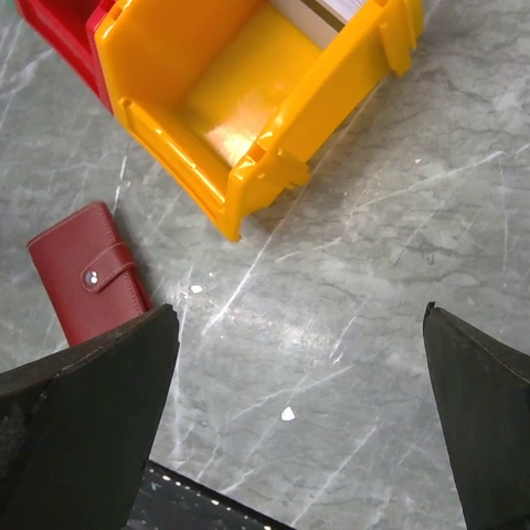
> Suppose the photo fades out column by column, beginning on the right. Is the red cover at pixel (x=85, y=265) gone before the middle of the picture?
No.
> Suppose the image is mirrored across its vertical midline. Is the red cover at pixel (x=85, y=265) then left or right of centre?
Right.
